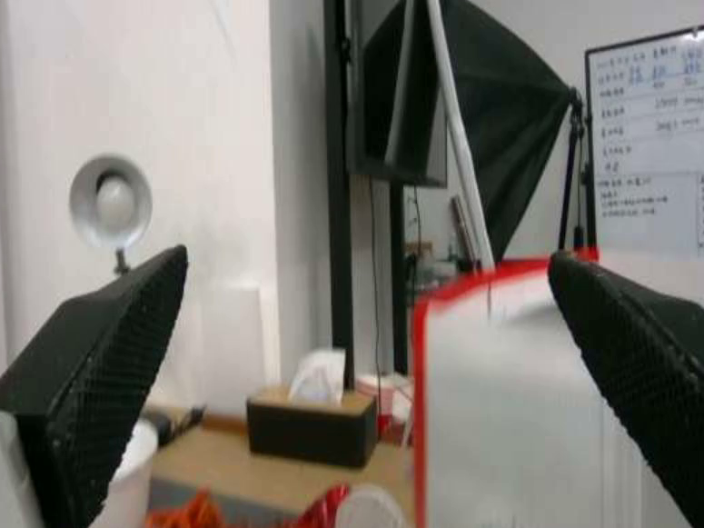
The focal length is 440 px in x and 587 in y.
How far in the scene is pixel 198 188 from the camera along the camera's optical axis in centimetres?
90.9

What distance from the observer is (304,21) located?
0.965m

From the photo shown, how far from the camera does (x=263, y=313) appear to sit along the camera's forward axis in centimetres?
86.8

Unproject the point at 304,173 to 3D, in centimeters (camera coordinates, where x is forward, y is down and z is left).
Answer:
(95.9, -14.9, 10.6)

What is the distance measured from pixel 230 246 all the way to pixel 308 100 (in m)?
0.303

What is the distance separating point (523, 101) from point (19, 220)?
1.436m

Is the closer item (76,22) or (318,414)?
(318,414)

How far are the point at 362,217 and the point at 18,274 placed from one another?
0.947 metres

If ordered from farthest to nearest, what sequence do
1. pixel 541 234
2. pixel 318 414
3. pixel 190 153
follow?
pixel 541 234
pixel 190 153
pixel 318 414

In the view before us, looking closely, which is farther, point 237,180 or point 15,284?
point 15,284

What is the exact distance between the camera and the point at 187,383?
951 millimetres

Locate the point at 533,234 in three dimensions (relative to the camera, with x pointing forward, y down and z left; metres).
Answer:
(2.354, -0.118, -0.941)

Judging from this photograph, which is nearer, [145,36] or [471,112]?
[145,36]

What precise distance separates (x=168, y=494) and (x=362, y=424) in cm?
31.2

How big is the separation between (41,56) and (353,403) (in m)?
1.025

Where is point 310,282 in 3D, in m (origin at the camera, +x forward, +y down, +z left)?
(0.973, 0.030, 0.095)

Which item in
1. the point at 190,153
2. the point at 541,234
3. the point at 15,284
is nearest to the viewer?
the point at 190,153

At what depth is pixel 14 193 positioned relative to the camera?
1.125 meters

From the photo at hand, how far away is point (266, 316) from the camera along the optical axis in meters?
0.870

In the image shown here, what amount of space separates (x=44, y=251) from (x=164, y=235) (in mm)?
413

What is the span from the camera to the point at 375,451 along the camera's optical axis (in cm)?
79.6

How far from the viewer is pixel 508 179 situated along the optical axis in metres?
1.290

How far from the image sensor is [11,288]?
45.31 inches
